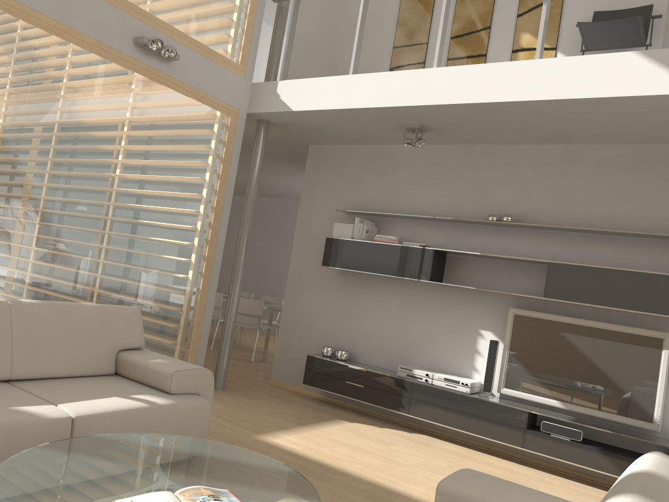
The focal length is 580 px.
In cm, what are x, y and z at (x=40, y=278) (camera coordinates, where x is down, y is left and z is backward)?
(20, 209, -411)

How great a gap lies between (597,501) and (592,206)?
2262mm

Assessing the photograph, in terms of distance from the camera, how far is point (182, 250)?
5146 millimetres

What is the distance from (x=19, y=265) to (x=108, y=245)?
0.69 m

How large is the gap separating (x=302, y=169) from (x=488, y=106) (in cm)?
411

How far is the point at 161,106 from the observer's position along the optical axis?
15.8 ft

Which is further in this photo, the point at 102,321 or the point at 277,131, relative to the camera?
the point at 277,131

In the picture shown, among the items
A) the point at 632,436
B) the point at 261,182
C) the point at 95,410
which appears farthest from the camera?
the point at 261,182

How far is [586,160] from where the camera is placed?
16.0 ft

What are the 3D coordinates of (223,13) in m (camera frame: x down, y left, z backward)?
(-2.15, 1.01, -5.25)

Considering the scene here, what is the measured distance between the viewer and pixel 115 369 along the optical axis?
3.63 metres

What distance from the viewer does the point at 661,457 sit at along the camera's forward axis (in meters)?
1.80

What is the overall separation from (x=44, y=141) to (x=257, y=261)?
7839 millimetres

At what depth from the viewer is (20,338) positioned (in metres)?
3.14

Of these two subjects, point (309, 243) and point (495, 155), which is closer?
point (495, 155)

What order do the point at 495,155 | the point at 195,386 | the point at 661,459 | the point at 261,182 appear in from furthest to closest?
1. the point at 261,182
2. the point at 495,155
3. the point at 195,386
4. the point at 661,459

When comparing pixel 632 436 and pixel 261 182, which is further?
pixel 261 182

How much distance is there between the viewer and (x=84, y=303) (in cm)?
357

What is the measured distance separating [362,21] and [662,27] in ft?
8.04

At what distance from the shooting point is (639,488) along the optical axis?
1399mm

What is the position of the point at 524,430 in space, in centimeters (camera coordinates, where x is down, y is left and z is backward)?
(142, -150, -458)

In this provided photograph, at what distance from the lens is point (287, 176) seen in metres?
8.90

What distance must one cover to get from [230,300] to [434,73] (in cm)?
284
